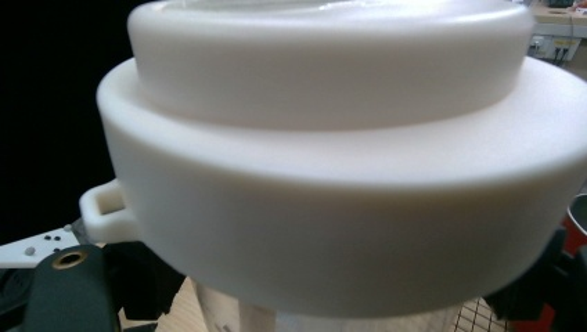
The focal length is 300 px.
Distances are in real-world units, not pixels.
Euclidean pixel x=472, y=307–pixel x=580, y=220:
13cm
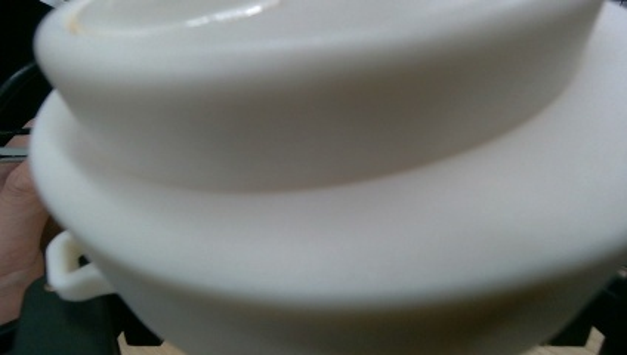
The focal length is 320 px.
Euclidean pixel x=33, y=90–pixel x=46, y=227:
8cm
